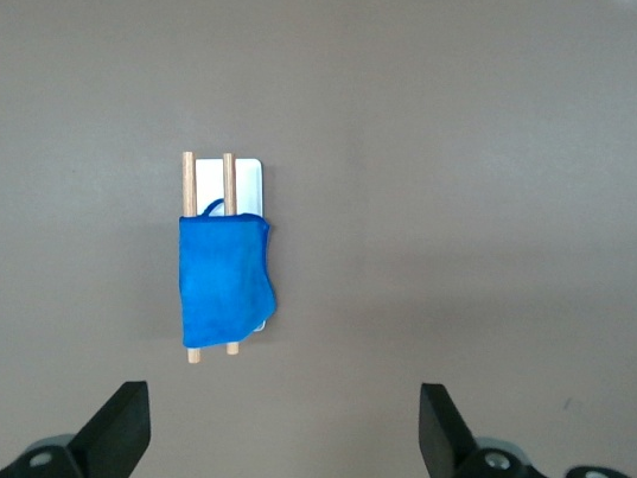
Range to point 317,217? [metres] 0.655 m
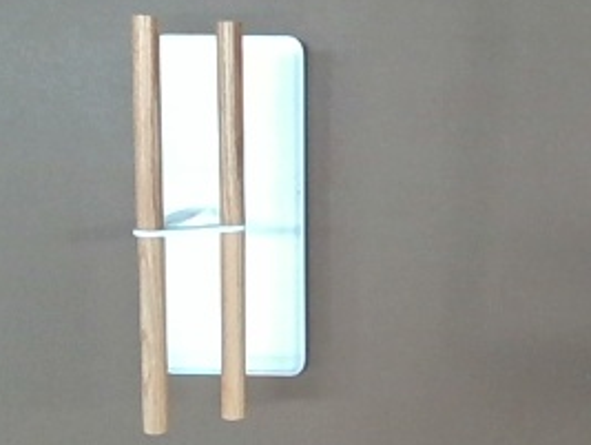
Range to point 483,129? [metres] 0.603 m
